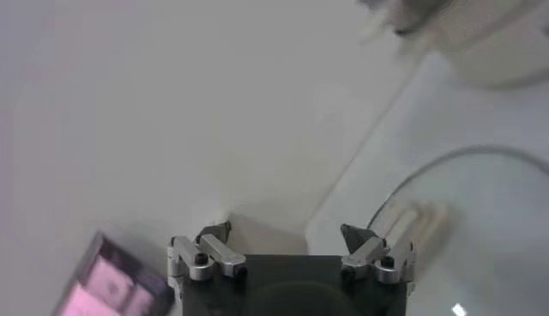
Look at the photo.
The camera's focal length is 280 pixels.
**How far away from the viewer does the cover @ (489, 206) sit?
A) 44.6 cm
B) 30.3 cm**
B)

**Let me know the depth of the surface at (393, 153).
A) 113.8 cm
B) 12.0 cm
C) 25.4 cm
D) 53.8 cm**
D)

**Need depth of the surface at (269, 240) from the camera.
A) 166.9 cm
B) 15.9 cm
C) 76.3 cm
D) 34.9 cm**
C)

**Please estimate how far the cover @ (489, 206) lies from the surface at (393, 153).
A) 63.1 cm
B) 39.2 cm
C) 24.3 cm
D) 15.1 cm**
C)

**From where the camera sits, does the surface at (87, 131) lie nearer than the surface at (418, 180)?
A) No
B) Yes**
A)

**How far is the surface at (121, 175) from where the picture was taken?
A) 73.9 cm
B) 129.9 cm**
A)

